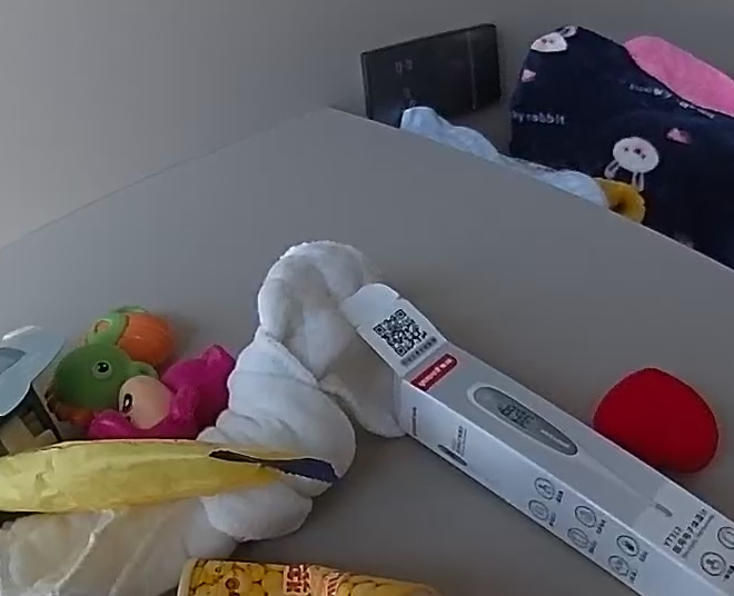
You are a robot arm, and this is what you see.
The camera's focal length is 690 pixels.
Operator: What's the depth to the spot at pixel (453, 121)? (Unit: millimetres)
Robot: Estimated at 674 mm.
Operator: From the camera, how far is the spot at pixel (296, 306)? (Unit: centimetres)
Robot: The camera is 24.0 cm from the spot at pixel (296, 306).
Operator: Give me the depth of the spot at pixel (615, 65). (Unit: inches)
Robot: Its depth is about 23.4 in.
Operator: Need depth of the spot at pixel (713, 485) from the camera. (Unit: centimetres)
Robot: Somewhere near 22.8 cm.
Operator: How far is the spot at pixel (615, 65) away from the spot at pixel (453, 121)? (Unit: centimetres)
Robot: About 17.3 cm, straight-line.
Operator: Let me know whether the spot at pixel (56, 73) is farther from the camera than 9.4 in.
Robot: yes
